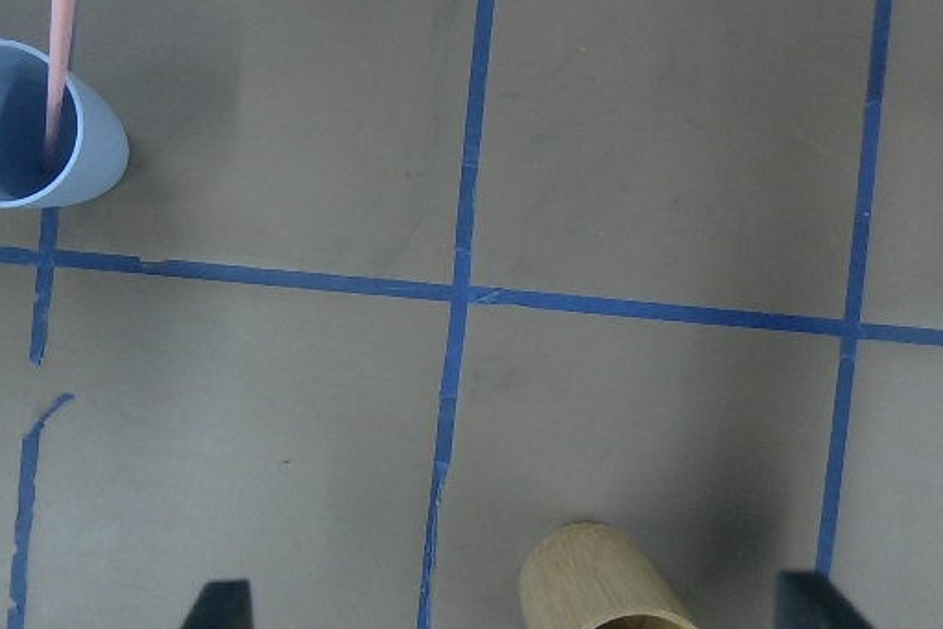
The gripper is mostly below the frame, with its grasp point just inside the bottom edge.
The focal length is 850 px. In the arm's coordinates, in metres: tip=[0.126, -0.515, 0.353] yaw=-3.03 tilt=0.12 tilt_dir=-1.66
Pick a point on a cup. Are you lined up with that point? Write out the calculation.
Cup: pixel (15, 128)
Going straight down, the gripper lands at: (454, 396)
Error right in the image ≈ -0.245 m
Error up in the image ≈ 0.160 m
Image right, in the arm's axes = (cos(yaw), sin(yaw)) = (cos(-3.03), sin(-3.03)) = (-0.994, -0.111)
Image up, in the arm's axes = (-sin(yaw), cos(yaw)) = (0.111, -0.994)
Move = error right * image right + error up * image up = -0.245 * (-0.994, -0.111) + 0.160 * (0.111, -0.994) = (0.261, -0.132) m
Target = tip + move = (0.126, -0.515) + (0.261, -0.132) = (0.387, -0.647) m
Length of the move = sqrt(0.261^2 + (-0.132)^2) = 0.292 m
Lined up (within 0.02 m)? 0.292 >= 0.02, so no
